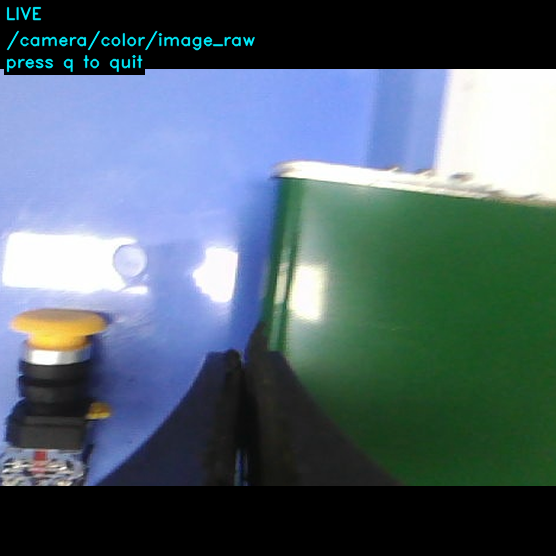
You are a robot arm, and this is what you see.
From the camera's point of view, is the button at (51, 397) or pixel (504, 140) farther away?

The more distant is pixel (504, 140).

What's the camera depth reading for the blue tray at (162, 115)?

About 26.3 centimetres from the camera.

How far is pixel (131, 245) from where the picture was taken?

Around 26.3 centimetres.

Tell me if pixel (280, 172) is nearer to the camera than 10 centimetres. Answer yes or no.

no

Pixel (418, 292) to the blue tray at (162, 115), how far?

Around 13.9 centimetres, point to point.

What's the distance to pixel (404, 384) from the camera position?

22.0 centimetres from the camera.

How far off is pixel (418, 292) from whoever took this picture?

Close to 21.8 centimetres.

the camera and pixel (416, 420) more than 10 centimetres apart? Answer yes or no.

yes

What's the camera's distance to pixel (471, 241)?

About 22.0 centimetres.

